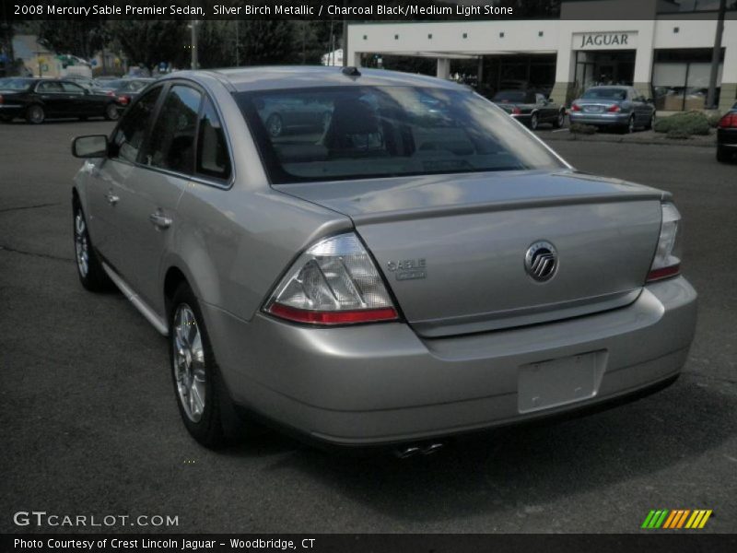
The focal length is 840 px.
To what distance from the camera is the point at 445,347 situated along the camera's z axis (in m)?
2.81

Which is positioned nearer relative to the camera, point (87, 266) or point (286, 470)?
point (286, 470)

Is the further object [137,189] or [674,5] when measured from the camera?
[674,5]

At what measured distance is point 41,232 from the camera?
863 cm

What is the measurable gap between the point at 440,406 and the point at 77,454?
1.67 meters

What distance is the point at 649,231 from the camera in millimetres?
3223

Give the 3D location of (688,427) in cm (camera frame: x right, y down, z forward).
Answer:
(145, 68, 381)

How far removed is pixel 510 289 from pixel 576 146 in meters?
20.3

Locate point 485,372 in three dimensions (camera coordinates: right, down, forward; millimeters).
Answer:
(387, 319, 2787)

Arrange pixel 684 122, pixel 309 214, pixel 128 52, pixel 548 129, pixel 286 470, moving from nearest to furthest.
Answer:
1. pixel 309 214
2. pixel 286 470
3. pixel 684 122
4. pixel 548 129
5. pixel 128 52

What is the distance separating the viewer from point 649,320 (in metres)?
3.17

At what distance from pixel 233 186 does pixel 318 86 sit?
834 mm

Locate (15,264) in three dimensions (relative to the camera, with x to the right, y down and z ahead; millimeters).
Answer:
(-3031, -107, 7207)

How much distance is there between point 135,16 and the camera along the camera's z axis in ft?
201

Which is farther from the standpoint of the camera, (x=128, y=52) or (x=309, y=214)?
(x=128, y=52)

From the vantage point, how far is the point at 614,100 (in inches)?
1054

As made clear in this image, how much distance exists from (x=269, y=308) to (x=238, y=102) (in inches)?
47.6

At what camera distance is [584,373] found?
3012 mm

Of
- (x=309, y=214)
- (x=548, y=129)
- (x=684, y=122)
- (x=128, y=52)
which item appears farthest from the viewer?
(x=128, y=52)

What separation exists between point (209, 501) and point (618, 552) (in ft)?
4.81

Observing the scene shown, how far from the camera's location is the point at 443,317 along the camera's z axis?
111 inches

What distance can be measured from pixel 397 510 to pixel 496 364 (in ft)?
2.31

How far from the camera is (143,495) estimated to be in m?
3.18
